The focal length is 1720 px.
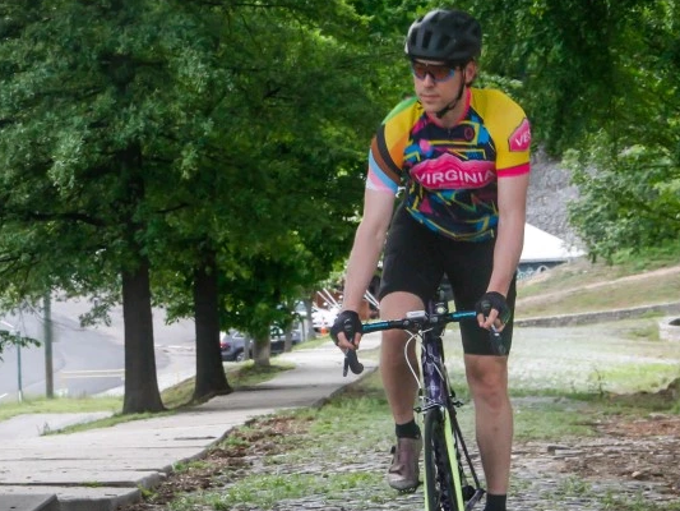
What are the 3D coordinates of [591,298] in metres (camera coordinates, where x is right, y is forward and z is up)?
(10.64, 72.29, -1.81)

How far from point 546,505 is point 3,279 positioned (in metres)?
16.7

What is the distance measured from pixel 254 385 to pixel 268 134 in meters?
8.49

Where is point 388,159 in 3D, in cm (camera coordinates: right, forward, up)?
(19, 673, 38)

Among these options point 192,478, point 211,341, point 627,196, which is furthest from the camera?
point 627,196

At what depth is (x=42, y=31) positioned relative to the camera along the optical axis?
76.1 feet

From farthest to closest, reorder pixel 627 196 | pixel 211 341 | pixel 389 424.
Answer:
pixel 627 196 > pixel 211 341 > pixel 389 424

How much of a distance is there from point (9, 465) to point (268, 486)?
226 centimetres

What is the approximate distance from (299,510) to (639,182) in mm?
28683

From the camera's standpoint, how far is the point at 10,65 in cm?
2346

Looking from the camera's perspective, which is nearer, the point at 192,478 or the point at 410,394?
the point at 410,394

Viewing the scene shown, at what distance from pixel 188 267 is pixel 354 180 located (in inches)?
172

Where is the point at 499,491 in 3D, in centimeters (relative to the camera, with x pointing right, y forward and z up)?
(65, 699, -96)

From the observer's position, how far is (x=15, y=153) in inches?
877

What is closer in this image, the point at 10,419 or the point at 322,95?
the point at 322,95

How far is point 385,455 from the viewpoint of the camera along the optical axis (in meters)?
13.6

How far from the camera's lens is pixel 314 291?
37512mm

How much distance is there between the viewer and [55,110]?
74.7 feet

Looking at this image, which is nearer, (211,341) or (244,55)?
(244,55)

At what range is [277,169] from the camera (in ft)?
81.2

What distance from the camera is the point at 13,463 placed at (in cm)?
1306

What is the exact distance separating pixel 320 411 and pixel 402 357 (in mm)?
14041

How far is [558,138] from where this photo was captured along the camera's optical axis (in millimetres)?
21547
